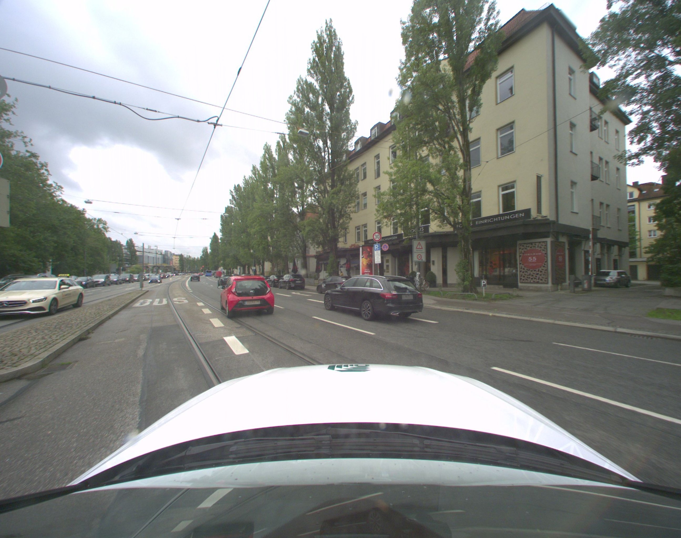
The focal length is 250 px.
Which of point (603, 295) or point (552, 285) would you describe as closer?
point (603, 295)

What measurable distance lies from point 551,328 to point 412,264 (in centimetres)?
1985

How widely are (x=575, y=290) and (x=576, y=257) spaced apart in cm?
570

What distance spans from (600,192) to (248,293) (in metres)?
32.4

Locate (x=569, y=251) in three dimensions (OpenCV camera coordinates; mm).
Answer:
(15715, -1090, 17889)

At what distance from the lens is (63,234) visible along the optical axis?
480cm

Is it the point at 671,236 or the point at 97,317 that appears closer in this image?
the point at 97,317

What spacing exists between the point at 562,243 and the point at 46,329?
24.6m

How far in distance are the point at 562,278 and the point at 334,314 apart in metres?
16.6

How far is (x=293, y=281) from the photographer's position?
25.9 meters

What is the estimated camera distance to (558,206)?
1695 centimetres

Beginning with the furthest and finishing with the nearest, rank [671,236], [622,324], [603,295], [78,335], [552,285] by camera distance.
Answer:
[671,236], [552,285], [603,295], [622,324], [78,335]

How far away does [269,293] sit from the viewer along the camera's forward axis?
29.6 feet

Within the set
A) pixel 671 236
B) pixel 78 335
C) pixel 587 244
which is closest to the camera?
pixel 78 335

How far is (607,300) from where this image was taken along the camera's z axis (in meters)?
12.5

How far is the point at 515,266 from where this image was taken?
68.4ft

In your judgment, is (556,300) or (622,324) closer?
(622,324)

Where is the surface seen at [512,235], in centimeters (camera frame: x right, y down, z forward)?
(1183, -225, 1808)

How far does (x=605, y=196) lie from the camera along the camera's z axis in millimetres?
24851

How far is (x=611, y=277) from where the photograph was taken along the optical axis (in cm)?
2027

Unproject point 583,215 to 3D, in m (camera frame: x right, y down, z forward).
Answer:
(18.05, -3.92, 19.31)

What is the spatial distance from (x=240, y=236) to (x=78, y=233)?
6332 cm

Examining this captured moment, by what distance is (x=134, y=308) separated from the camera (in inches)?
456
